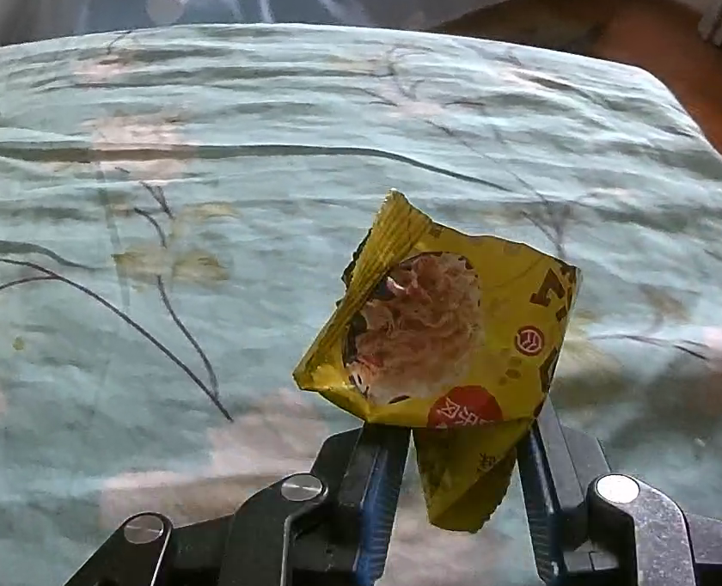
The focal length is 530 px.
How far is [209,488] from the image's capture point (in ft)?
0.471

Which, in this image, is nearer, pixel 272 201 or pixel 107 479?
pixel 107 479

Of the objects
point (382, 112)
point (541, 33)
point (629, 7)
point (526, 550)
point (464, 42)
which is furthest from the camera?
point (629, 7)

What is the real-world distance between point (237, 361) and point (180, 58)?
0.213 meters

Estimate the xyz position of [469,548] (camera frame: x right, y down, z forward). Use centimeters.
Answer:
(2.8, 7.3, 13.6)

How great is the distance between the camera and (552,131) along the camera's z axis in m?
0.266

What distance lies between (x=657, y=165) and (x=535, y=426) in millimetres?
225

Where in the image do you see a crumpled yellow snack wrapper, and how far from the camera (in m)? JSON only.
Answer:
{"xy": [435, 340], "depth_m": 0.101}

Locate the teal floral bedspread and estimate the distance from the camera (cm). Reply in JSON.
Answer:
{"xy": [95, 241], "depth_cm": 19.9}

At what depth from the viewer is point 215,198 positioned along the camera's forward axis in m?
0.218

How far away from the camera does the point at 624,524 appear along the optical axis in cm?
6.8

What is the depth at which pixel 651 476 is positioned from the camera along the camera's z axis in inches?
5.84

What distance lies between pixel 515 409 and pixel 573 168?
190mm

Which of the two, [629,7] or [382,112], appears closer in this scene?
[382,112]

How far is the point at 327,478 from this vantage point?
0.289 ft

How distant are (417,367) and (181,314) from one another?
0.111m

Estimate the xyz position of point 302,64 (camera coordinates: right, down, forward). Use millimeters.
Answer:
(-37, -131, 288)

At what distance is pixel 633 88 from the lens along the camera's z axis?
1.009ft

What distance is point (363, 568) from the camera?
0.073 metres
